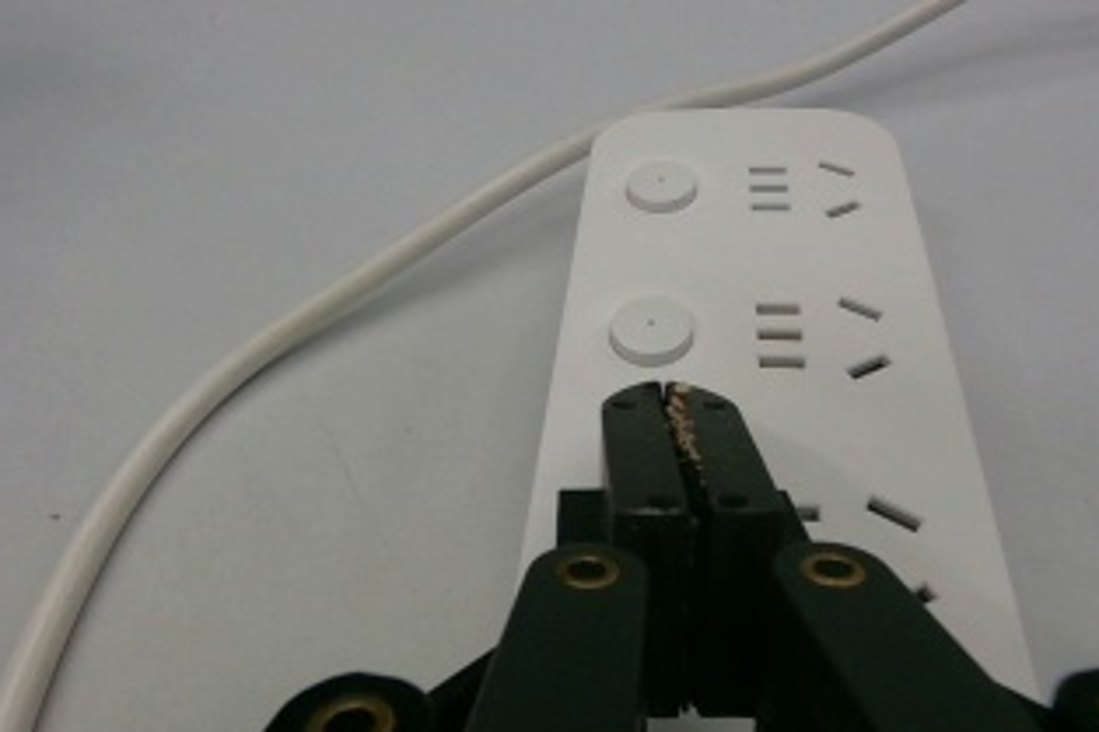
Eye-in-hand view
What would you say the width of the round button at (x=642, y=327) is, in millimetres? About 14 mm, judging by the image.
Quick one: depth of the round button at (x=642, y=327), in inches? Close to 5.2 in.
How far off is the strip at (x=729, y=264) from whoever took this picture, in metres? Roughly 0.142 m from the viewpoint.
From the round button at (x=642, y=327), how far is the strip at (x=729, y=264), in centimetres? Just about 2.4 cm.
